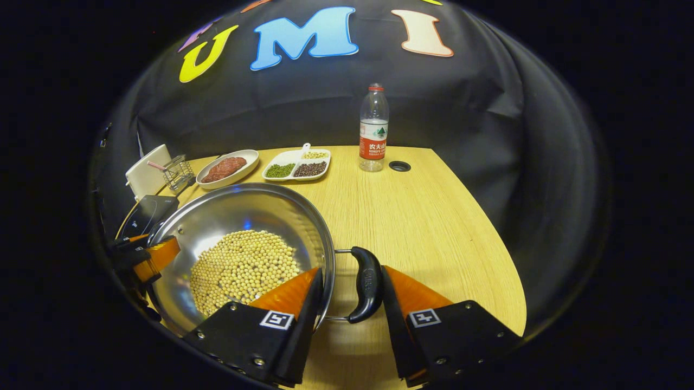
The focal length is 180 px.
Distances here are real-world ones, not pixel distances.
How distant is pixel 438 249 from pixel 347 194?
197mm

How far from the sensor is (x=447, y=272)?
0.178 meters

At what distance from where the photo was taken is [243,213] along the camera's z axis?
229mm

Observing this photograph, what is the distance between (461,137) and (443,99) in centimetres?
15.2

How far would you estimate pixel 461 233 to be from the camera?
229mm

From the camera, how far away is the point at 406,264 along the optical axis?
19.8cm

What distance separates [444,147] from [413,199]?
0.333 metres

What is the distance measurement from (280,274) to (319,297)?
95 millimetres

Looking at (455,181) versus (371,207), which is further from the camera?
(455,181)

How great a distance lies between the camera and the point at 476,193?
19.97 inches

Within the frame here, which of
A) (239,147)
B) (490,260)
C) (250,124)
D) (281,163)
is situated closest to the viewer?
(490,260)

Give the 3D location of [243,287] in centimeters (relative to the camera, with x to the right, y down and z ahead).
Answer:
(-12.3, 11.9, 15.3)

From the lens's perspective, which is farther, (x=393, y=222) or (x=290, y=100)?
(x=290, y=100)

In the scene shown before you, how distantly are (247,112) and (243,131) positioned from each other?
0.283 feet

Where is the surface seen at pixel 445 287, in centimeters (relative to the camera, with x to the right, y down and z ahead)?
(11.9, 12.1, 16.1)

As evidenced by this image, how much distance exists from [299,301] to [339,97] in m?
0.538

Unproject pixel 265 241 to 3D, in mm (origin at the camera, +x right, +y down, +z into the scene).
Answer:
(-113, 66, 213)

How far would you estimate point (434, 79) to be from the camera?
13.67 inches

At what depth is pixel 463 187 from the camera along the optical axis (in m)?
0.333

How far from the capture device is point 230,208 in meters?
0.224

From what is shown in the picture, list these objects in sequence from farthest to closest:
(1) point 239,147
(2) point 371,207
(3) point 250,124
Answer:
1. (1) point 239,147
2. (3) point 250,124
3. (2) point 371,207

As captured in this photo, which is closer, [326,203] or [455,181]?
[326,203]

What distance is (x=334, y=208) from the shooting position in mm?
297
